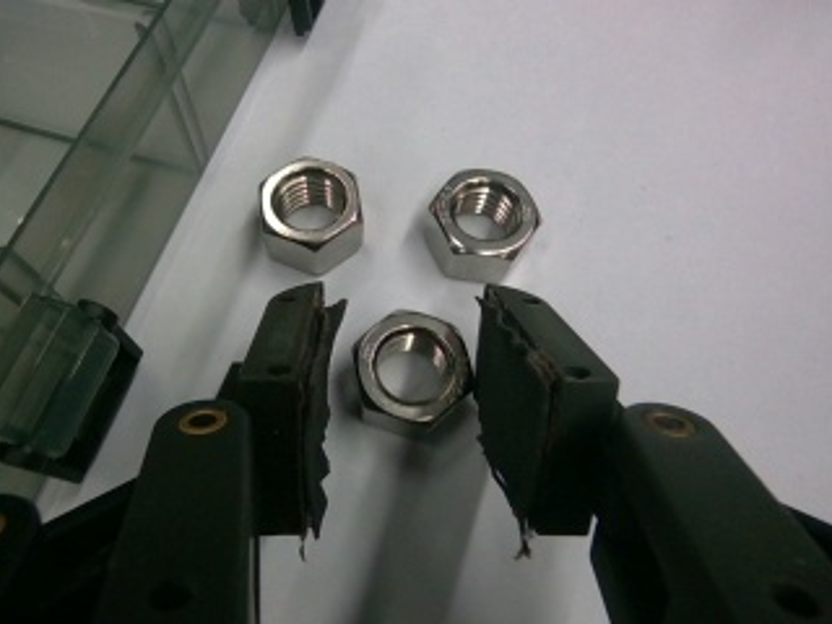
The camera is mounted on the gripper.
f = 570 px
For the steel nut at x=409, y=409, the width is 0.020 m.
